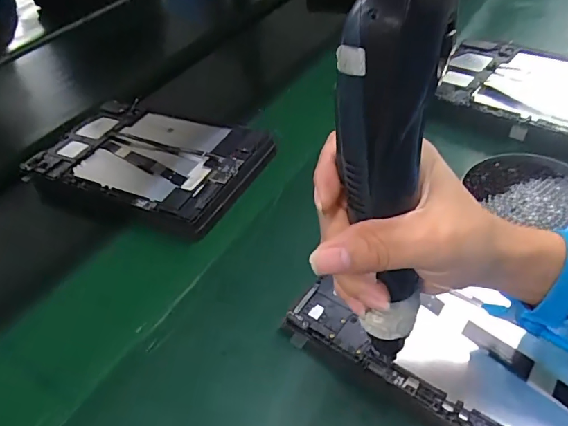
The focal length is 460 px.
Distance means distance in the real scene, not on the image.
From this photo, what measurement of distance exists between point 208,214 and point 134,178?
0.100 metres

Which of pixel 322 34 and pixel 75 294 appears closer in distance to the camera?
pixel 75 294

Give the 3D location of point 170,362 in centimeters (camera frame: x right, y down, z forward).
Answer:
(-8.3, 10.9, 34.0)

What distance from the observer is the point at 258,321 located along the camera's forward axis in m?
0.364

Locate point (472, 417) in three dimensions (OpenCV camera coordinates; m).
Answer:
(0.113, 0.123, 0.280)

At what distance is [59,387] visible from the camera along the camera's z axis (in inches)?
13.53

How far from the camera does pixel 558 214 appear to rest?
39.4 cm

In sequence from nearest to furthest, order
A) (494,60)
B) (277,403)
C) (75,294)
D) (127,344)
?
(277,403)
(127,344)
(75,294)
(494,60)

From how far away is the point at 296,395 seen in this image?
1.048ft

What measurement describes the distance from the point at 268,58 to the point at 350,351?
2.907ft

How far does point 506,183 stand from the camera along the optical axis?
1.389 feet

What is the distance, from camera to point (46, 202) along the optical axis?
540 millimetres

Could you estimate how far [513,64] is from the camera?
0.537m

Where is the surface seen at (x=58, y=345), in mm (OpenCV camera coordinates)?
(-180, 106, 372)

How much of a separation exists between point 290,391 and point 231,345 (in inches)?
2.29

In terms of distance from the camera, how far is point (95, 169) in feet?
1.629

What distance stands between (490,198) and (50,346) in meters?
0.391

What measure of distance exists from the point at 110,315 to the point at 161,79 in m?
0.943

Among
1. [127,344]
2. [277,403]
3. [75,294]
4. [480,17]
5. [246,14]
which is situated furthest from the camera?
[246,14]

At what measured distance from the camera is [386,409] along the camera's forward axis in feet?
1.018

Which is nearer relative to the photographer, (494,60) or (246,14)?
(494,60)

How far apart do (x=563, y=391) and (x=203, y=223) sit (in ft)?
1.001

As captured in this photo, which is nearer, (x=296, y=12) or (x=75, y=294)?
(x=75, y=294)
